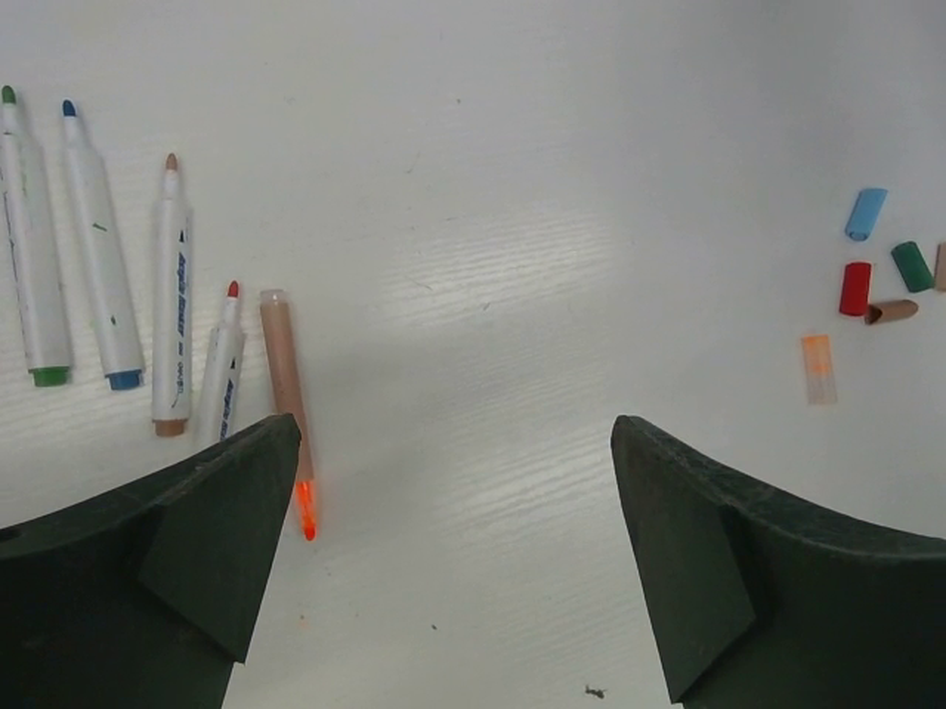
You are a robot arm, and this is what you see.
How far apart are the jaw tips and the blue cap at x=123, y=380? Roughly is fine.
6 inches
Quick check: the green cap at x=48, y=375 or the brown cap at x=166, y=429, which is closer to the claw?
The brown cap
